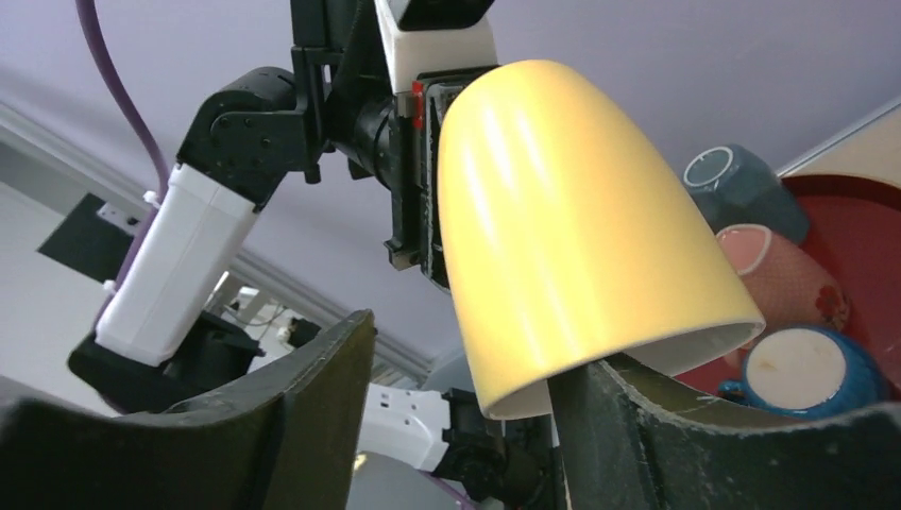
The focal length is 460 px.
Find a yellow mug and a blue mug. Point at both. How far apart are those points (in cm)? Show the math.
Yellow mug: at (592, 273), depth ≈ 10.7 cm
Blue mug: at (812, 377), depth ≈ 31.3 cm
Offset in the image plane ≈ 22.5 cm
Depth offset = 31.3 - 10.7 = 20.6 cm
Total distance = sqrt(offset in the image plane^2 + depth offset^2) = sqrt(22.5^2 + 20.6^2) = 30.5 cm
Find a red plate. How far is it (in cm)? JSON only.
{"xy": [852, 204], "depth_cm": 42.4}
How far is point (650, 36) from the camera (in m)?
0.48
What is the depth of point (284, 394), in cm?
7.9
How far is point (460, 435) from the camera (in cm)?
44.3
